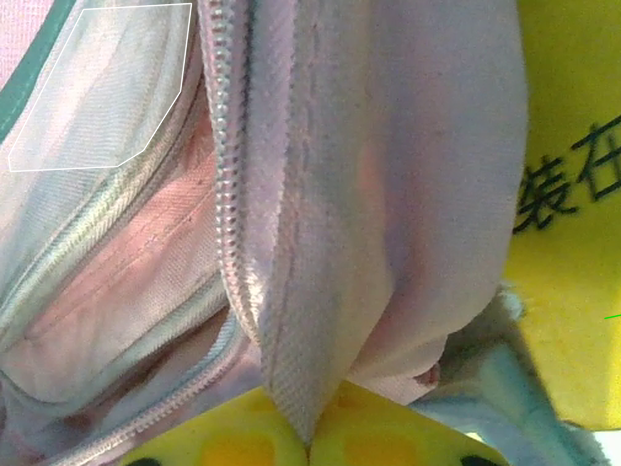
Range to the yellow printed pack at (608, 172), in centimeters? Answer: approx. 10.6 cm
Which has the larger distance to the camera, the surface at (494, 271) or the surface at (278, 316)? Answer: the surface at (494, 271)
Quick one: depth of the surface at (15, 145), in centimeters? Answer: approx. 15.5 cm
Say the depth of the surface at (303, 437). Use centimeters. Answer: approx. 6.9 cm
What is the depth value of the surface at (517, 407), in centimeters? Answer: approx. 12.7 cm
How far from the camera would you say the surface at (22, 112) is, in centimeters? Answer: approx. 15.0 cm
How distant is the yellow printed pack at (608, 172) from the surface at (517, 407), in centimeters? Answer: approx. 6.4 cm
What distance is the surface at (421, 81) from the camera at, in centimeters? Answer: approx. 8.7 cm
